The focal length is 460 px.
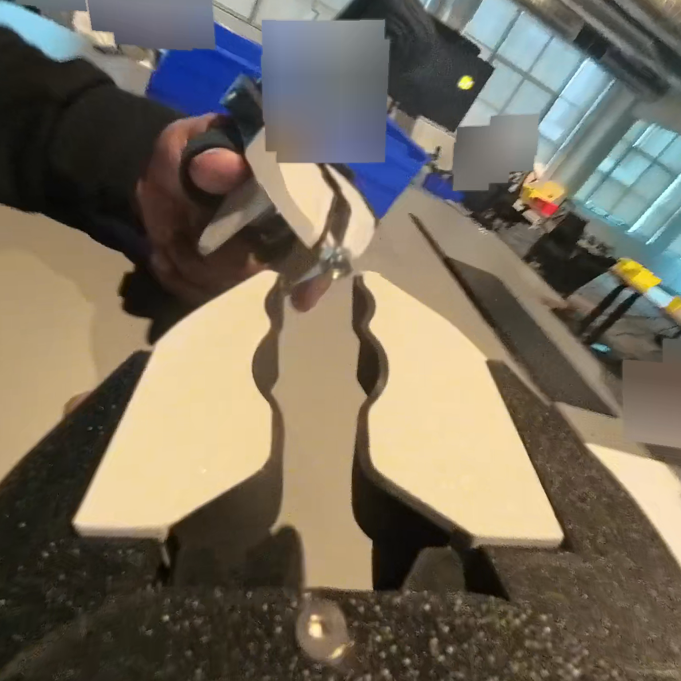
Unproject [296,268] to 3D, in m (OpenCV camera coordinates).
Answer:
(-0.020, -0.034, 0.203)

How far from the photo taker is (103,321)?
23.0 cm

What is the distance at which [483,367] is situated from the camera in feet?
0.303

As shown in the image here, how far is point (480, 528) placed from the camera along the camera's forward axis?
2.58 inches

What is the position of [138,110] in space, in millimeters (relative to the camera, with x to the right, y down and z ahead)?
(-118, -135, 253)

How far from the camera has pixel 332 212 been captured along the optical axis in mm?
165

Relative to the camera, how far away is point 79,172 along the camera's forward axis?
0.248 meters

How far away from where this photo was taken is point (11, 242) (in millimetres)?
238

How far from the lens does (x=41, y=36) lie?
50.1cm

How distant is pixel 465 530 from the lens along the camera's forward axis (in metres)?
0.065

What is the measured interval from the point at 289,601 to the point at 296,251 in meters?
0.179

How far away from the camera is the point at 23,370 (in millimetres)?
188

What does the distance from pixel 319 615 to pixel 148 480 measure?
32mm

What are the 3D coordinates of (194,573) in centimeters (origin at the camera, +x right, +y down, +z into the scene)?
(-1.8, 2.8, 5.8)
